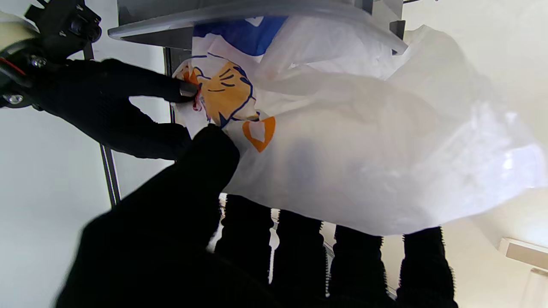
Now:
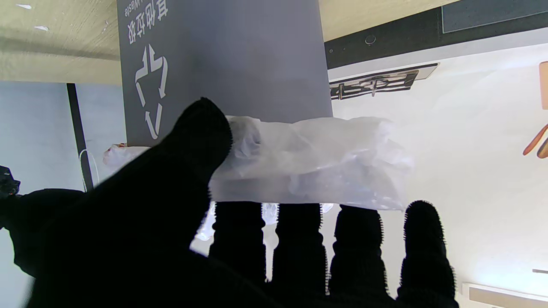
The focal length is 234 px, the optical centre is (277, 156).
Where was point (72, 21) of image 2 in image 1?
out of view
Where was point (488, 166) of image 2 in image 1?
out of view
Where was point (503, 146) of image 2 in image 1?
out of view
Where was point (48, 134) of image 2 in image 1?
hidden
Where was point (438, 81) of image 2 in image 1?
out of view
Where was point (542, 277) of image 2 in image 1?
out of view
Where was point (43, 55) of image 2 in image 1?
out of view
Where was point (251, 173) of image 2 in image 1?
moved
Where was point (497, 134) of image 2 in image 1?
out of view
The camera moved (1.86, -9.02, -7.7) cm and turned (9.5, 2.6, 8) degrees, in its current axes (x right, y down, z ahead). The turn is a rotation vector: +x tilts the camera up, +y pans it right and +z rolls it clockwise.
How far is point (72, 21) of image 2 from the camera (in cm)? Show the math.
Match in image 1: out of view, so can't triangulate
Depth by eye ≈ 32.6 cm
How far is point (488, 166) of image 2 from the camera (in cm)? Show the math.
Match in image 1: out of view, so can't triangulate
Depth by eye ≈ 39.6 cm
